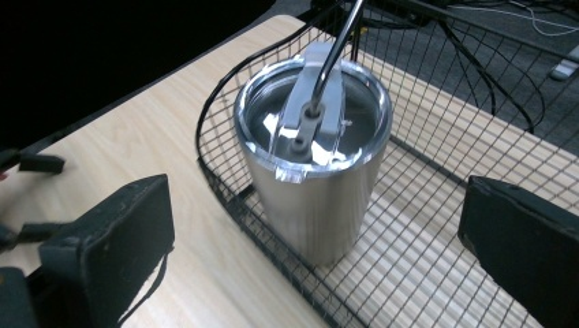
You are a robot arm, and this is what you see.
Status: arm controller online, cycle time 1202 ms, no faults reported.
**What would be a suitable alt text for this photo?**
A metal cup stands in a black wire basket on a light wooden table, between two dark gripper fingers.

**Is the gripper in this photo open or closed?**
The gripper is open, with its two dark fingers spread wide apart.

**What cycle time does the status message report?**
1202 ms

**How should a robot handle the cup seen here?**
It should grip the cup firmly around its sides and keep it upright, taking care not to knock the straw.

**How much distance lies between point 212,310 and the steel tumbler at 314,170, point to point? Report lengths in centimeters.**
20.0 cm

